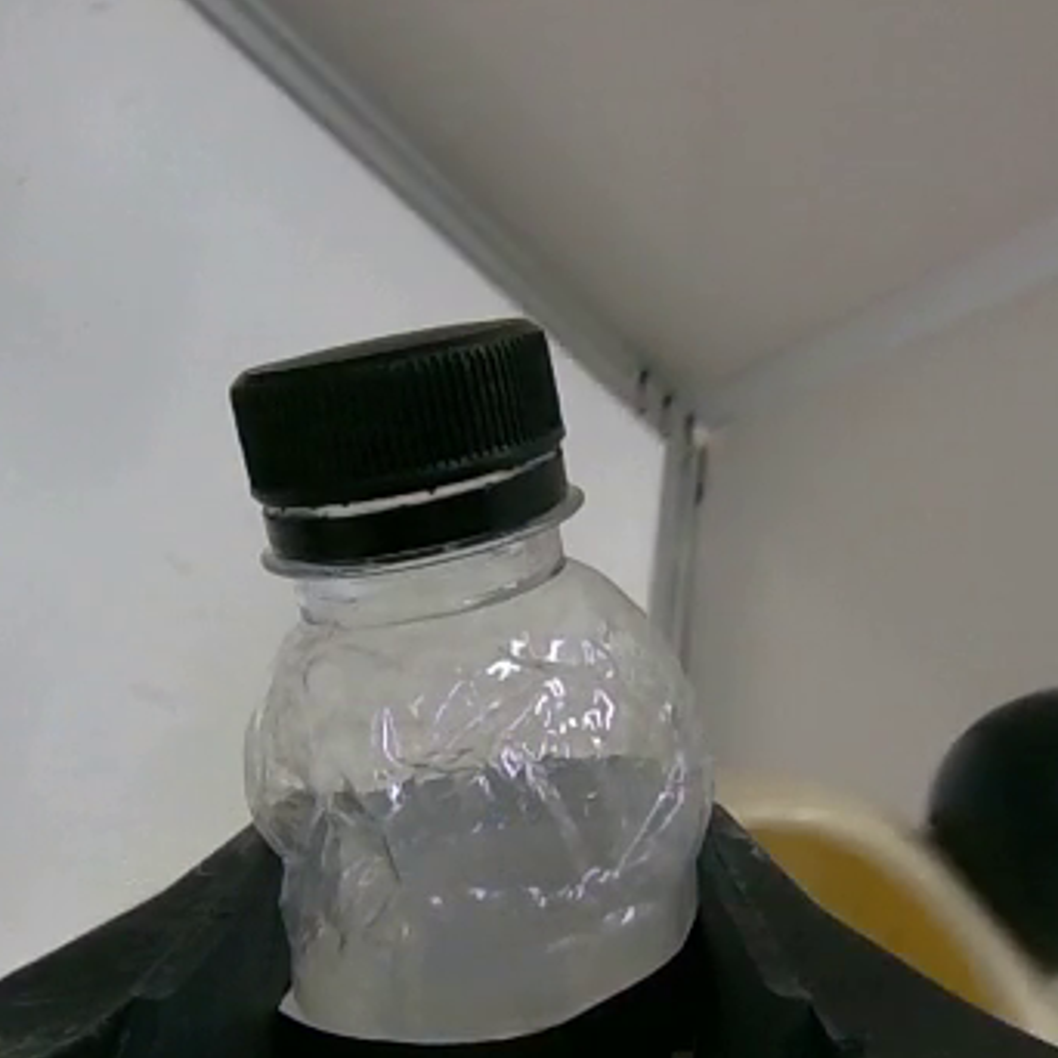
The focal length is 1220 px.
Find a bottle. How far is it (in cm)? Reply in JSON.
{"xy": [477, 765], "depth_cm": 11.7}
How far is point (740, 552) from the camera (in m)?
0.87
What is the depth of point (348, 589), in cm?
12.0
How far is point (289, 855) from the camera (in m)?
0.12
